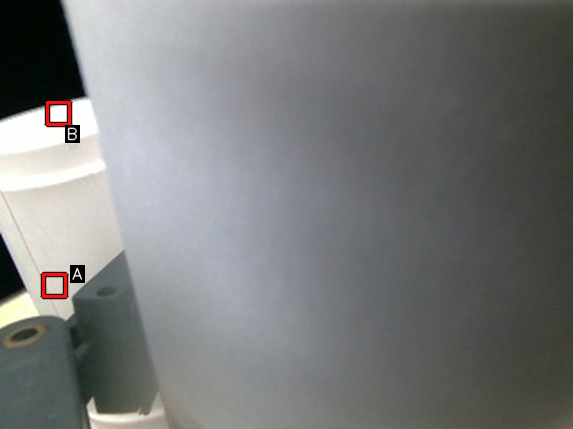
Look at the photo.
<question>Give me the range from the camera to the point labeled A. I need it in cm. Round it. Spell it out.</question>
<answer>Thirteen centimetres.</answer>
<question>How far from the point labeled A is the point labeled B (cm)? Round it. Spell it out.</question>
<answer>Six centimetres.</answer>
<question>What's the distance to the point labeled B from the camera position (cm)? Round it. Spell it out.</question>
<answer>Fifteen centimetres.</answer>
